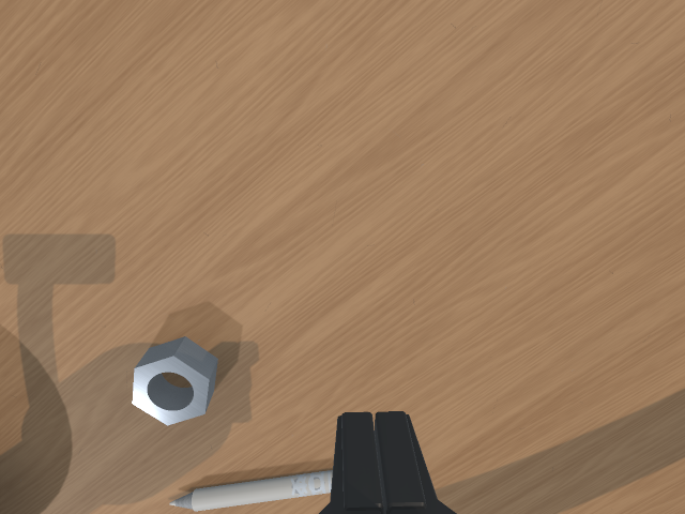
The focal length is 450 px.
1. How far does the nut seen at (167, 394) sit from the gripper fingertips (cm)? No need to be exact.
16 cm
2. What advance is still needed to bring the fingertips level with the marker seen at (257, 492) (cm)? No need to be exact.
10 cm
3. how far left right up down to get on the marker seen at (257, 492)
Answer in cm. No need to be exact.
Left by 6 cm, down by 14 cm
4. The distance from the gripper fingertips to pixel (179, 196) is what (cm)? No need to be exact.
15 cm
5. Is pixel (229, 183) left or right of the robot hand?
Left
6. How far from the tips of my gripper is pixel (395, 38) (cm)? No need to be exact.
17 cm
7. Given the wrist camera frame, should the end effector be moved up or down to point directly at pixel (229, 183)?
Up
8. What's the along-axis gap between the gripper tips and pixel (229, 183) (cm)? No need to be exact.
12 cm
